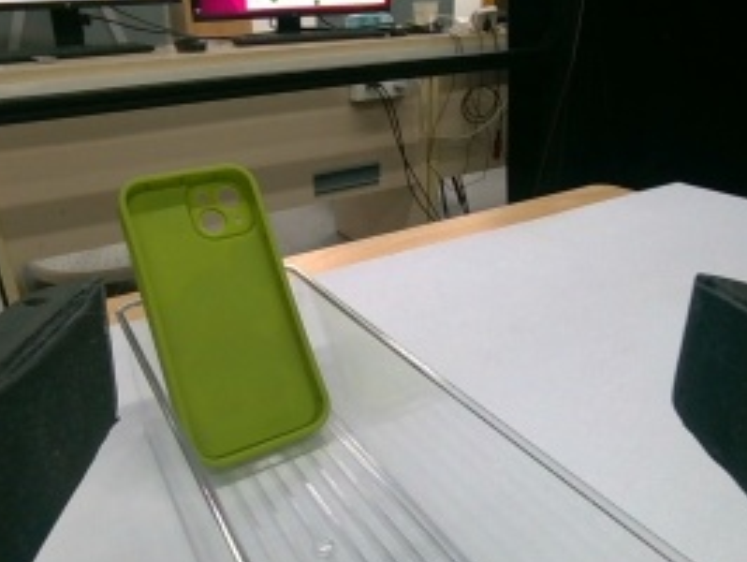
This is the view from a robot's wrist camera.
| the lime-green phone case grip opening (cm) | 7.3 |
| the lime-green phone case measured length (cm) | 15.3 |
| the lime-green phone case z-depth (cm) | 30.9 |
